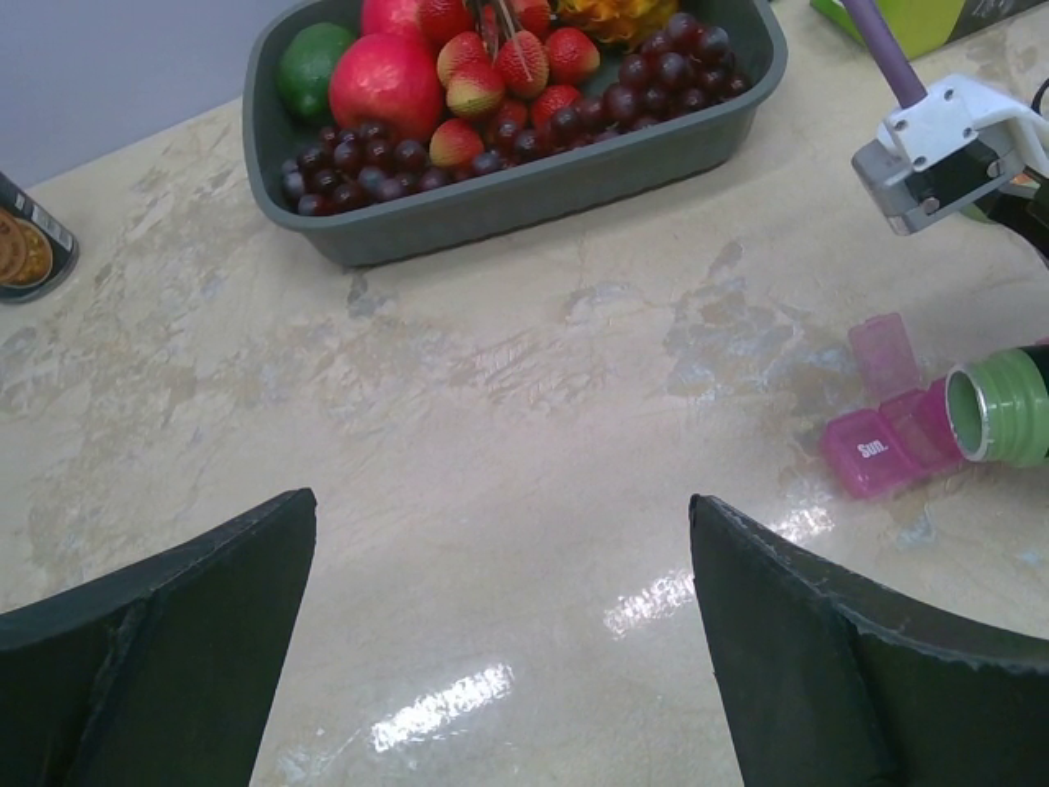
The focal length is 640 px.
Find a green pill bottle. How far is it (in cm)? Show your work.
Pixel: (995, 394)
Endpoints: (997, 353), (997, 461)
Size in pixels = 461 - 353 = 108 px
Physical size ≈ 4.5 cm
Depth = focal length × physical size / size in pixels = 640 × 4.5 / 108 = 26.7 cm
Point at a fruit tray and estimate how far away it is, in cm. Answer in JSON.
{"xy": [592, 176], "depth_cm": 39.5}
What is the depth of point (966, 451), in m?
0.275
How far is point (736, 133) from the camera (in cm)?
40.1
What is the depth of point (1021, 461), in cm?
25.6
